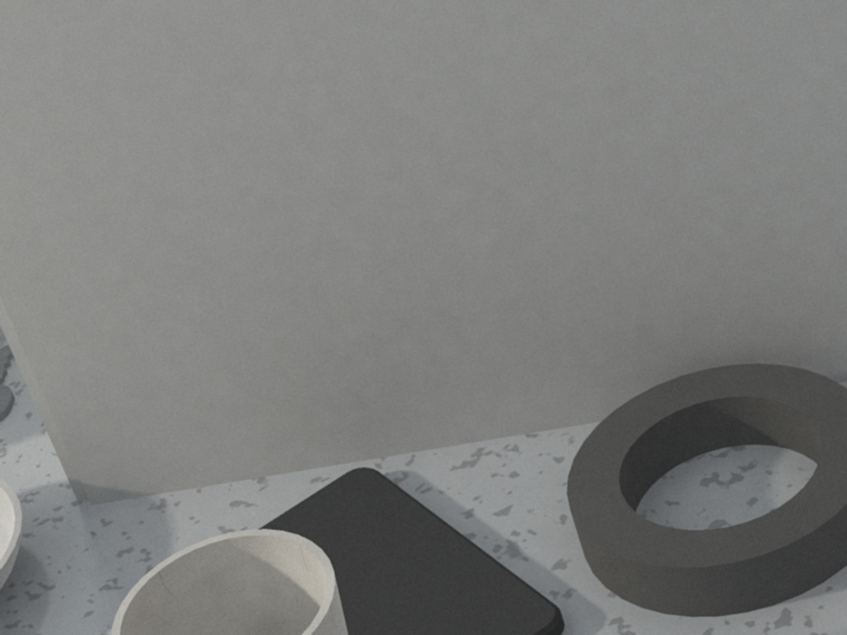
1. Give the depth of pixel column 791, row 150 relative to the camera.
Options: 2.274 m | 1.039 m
1.039 m
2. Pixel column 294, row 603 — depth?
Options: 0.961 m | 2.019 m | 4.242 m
0.961 m
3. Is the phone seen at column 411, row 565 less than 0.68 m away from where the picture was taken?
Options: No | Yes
No
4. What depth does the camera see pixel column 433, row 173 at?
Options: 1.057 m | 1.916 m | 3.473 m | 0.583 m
1.057 m
